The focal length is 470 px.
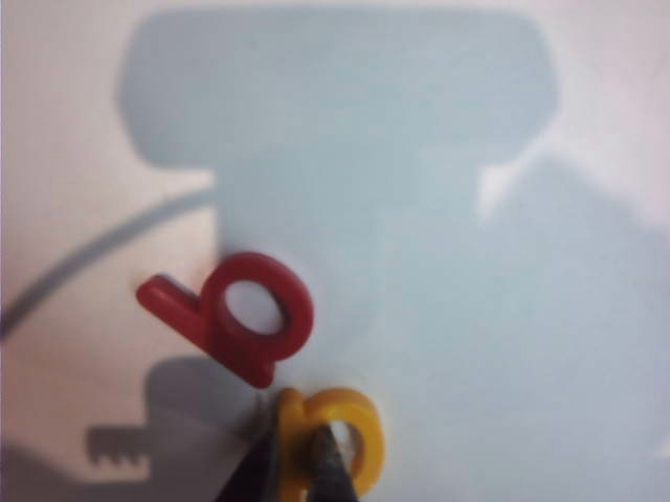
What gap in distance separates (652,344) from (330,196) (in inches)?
2.97

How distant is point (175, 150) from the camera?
0.284ft

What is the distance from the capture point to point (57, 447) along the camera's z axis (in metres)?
0.098

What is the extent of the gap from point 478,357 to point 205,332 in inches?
2.19

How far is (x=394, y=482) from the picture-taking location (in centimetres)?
10.5

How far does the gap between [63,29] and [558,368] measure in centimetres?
11.4

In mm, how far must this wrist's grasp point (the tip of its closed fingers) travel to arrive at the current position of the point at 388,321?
29

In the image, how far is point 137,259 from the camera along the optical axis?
0.091 metres

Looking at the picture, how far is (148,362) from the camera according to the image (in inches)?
3.75

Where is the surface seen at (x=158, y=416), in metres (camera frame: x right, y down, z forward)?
(-0.037, 0.034, 0.098)

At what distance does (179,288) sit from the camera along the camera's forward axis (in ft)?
0.303

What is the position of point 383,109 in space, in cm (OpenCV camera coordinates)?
(0.8, -2.6, 8.7)

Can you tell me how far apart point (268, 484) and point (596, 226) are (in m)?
0.078

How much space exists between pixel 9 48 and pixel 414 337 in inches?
3.56

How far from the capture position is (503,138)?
0.295ft

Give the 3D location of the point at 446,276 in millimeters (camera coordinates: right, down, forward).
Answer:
(21, 5, 95)

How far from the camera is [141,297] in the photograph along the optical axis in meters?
0.090

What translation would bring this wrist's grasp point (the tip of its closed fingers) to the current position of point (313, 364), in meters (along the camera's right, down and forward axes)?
(0.003, -0.014, 0.002)

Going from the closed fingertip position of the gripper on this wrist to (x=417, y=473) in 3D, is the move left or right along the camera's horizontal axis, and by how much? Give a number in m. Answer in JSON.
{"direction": "right", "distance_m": 0.026}

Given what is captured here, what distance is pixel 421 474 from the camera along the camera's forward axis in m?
0.105
